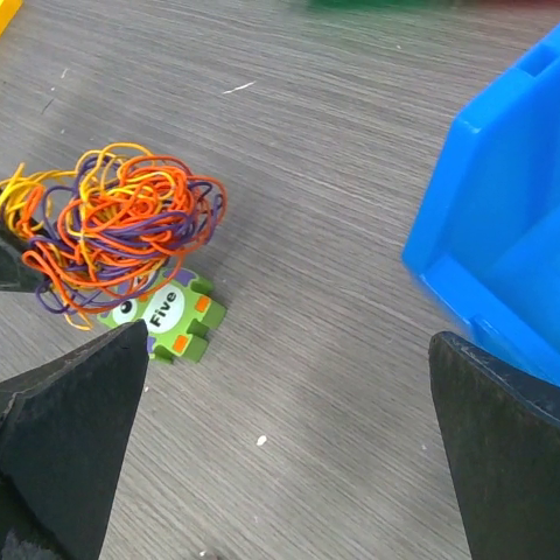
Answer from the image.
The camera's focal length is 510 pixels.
> To tow the green owl block at column 181, row 314 toward the nearer side edge of the picture, do you pull it right?
no
> Starting at the middle of the photo, does the path to the green owl block at column 181, row 314 head away from or towards the left border?
towards
